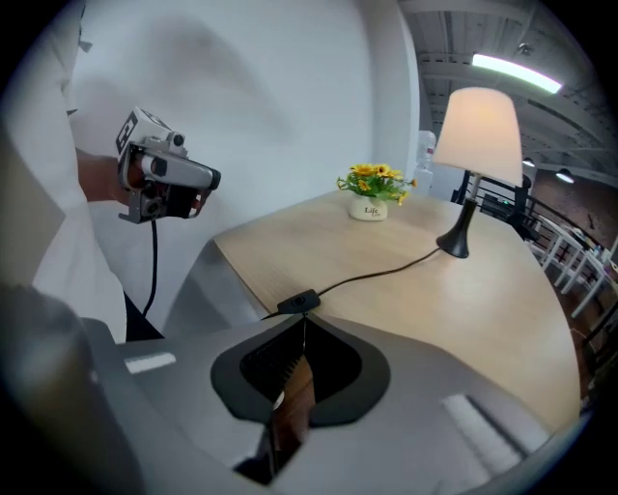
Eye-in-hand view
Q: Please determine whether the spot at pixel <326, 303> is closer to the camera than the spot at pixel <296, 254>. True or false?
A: True
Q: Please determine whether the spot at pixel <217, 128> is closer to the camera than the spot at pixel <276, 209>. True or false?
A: True
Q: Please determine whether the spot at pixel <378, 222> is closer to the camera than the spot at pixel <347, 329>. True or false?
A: False
